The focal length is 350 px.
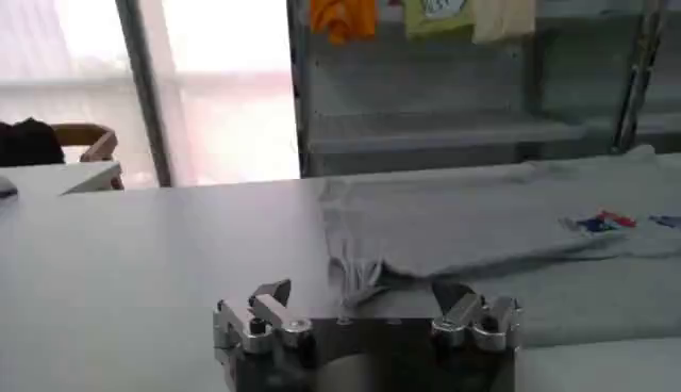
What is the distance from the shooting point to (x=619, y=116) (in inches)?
40.28

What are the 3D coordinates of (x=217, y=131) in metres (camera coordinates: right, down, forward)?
(-0.572, -0.317, 1.615)

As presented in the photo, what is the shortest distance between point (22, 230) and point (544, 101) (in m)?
1.544

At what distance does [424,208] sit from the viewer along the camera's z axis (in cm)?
42.9

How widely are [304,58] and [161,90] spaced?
70.7cm

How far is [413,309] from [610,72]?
3.913 feet

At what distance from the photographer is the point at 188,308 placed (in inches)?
10.67

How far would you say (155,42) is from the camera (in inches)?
58.60

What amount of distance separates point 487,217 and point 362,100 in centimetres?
109.2

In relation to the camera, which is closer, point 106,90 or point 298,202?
point 298,202

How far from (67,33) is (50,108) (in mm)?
342

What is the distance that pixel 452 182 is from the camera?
510 millimetres

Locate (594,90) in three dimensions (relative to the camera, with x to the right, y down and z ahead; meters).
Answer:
(0.807, -0.352, 1.110)

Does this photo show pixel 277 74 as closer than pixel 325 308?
No

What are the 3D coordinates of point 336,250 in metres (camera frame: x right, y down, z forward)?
(-0.005, 0.048, 0.337)

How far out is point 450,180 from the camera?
1.706ft

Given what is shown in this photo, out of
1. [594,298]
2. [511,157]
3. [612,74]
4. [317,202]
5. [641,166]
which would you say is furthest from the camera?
[511,157]

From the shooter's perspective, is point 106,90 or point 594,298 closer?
point 594,298

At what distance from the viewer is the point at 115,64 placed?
152.0cm

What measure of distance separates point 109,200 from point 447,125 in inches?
40.76

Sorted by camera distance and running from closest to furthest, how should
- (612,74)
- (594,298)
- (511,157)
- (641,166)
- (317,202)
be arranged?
(594,298)
(317,202)
(641,166)
(612,74)
(511,157)

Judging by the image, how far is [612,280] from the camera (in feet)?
0.915

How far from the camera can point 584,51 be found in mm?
1133
